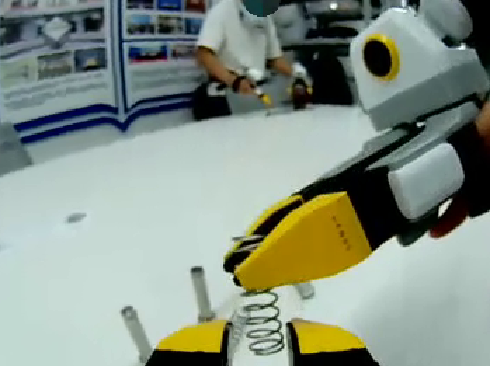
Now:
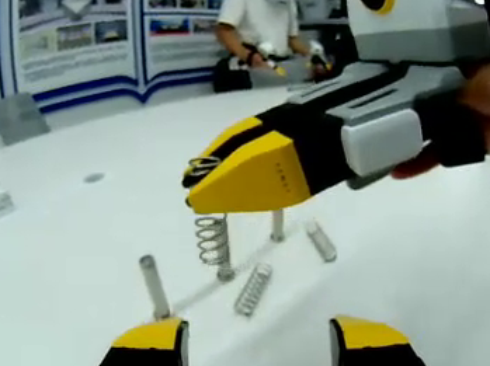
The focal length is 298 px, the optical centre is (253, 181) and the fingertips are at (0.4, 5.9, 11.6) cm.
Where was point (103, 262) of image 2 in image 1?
[88, 308]
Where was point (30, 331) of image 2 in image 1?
out of view
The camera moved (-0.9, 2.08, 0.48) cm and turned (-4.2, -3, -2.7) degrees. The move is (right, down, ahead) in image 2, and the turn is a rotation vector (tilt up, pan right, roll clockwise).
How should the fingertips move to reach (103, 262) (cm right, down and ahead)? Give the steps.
Same point in image 1: (88, 308)
Lens distortion: too large to triangulate
Depth by eye ≈ 26.8 cm
Right of the camera ≈ -15.3 cm
Down from the camera ≈ 8.3 cm
From the fingertips = (right, down, depth) - fingertips = (-15.3, 8.3, 26.8) - (0.4, 5.9, 11.6) = (-15.7, 2.4, 15.2) cm
If I closed now, would that point be between the fingertips? no
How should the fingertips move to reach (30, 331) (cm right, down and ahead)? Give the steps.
Same point in image 1: out of view, so can't triangulate
Depth by eye ≈ 17.4 cm
Right of the camera ≈ -18.8 cm
Down from the camera ≈ 12.7 cm
From the fingertips = (right, down, depth) - fingertips = (-18.8, 12.7, 17.4) - (0.4, 5.9, 11.6) = (-19.2, 6.8, 5.8) cm
If I closed now, would that point be between the fingertips? no
